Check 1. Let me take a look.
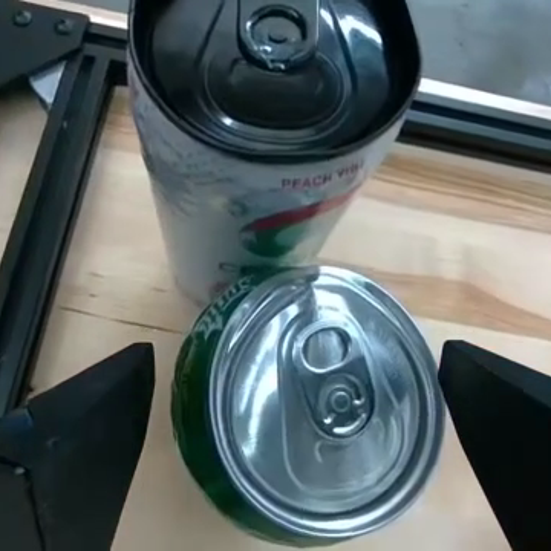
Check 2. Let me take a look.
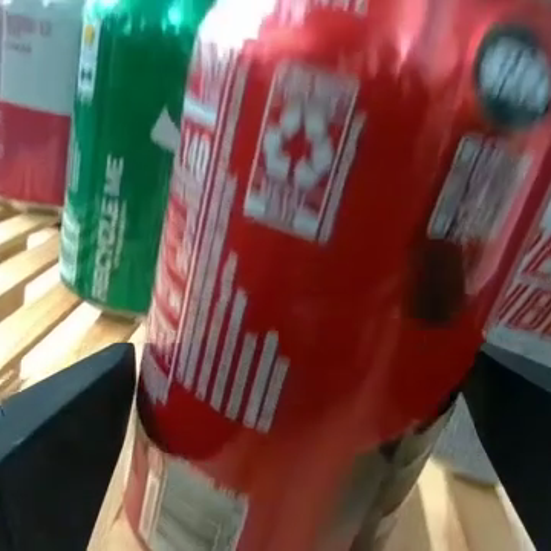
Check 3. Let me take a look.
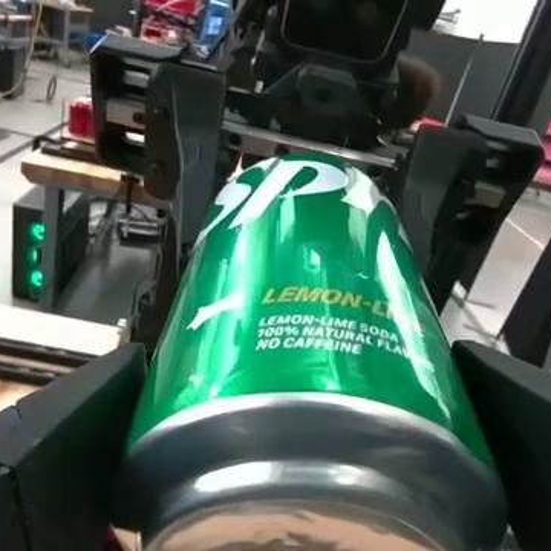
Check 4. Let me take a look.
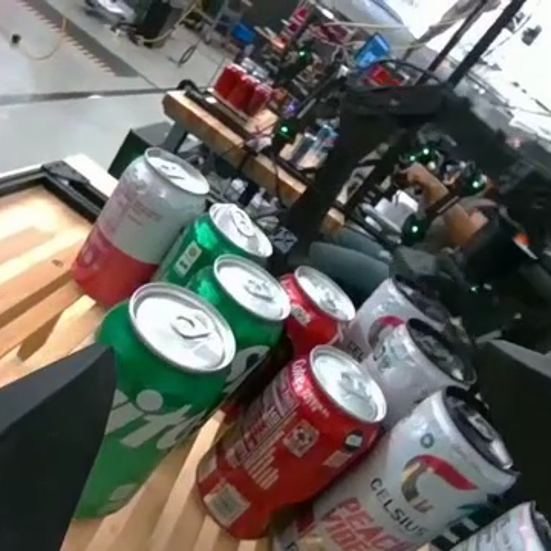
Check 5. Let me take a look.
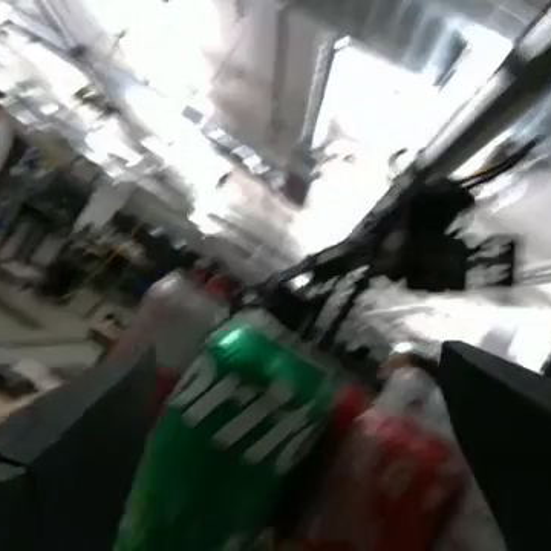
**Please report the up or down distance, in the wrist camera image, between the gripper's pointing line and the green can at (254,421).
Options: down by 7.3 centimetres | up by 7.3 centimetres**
down by 7.3 centimetres

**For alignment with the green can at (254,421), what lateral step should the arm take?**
Left by 1.1 centimetres.

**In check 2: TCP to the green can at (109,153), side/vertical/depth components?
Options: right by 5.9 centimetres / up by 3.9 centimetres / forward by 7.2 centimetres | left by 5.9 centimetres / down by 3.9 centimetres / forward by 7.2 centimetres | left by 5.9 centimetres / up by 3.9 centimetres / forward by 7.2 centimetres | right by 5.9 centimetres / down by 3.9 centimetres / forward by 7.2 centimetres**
left by 5.9 centimetres / up by 3.9 centimetres / forward by 7.2 centimetres

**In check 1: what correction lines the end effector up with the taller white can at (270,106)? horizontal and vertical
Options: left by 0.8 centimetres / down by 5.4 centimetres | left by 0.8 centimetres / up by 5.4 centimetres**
left by 0.8 centimetres / up by 5.4 centimetres

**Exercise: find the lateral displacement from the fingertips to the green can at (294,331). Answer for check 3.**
Left by 0.4 centimetres.

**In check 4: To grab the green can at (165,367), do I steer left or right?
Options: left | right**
left

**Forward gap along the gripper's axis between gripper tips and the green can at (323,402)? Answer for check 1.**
0.6 centimetres.

